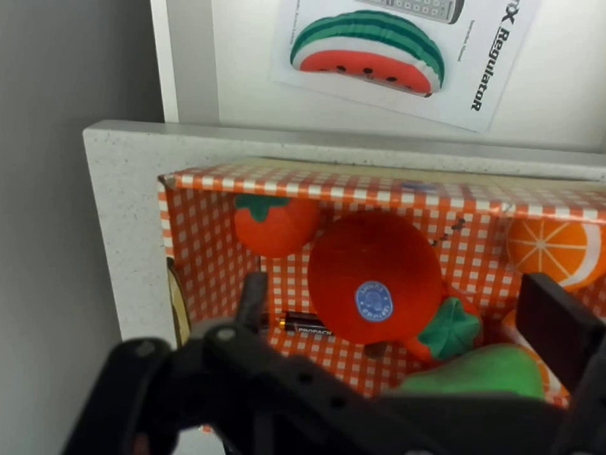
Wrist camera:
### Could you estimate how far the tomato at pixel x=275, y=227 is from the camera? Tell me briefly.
The camera sees the tomato at pixel x=275, y=227 at a depth of 27.8 centimetres.

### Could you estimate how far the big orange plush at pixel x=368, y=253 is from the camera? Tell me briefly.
The camera sees the big orange plush at pixel x=368, y=253 at a depth of 26.3 centimetres.

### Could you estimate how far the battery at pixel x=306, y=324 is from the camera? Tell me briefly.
The camera sees the battery at pixel x=306, y=324 at a depth of 35.6 centimetres.

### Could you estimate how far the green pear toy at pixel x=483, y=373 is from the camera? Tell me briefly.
The camera sees the green pear toy at pixel x=483, y=373 at a depth of 25.2 centimetres.

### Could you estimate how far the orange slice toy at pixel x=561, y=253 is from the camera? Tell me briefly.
The camera sees the orange slice toy at pixel x=561, y=253 at a depth of 25.5 centimetres.

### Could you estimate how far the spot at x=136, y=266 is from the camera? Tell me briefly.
The camera sees the spot at x=136, y=266 at a depth of 38.7 centimetres.

